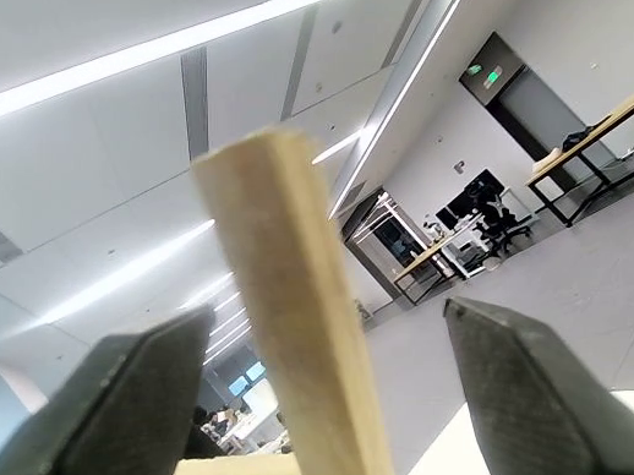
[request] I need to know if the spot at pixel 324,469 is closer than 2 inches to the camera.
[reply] nope
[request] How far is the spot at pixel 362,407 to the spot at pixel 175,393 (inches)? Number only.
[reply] 1.8
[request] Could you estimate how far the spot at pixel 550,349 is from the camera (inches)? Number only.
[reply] 2.6
